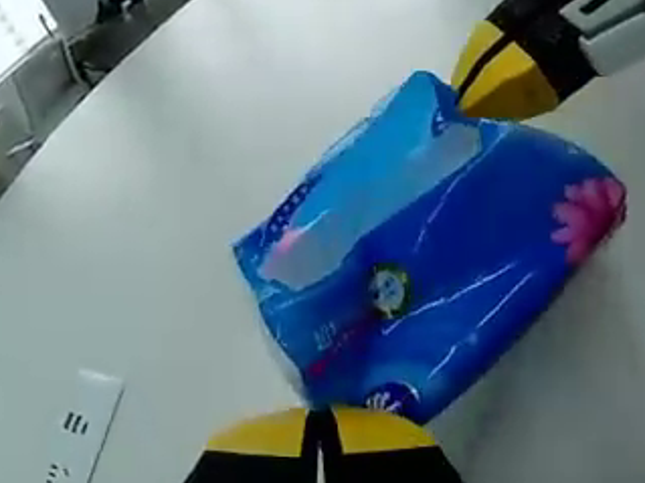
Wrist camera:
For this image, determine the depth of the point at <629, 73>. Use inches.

Close to 9.8 inches.

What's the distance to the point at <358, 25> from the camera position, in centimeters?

Around 47.8 centimeters.

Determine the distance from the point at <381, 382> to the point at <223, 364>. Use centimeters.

Approximately 14.4 centimeters.

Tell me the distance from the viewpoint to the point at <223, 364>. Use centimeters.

It's roughly 23.4 centimeters from the lens.

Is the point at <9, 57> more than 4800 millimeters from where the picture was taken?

nope

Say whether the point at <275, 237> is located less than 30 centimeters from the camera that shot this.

yep

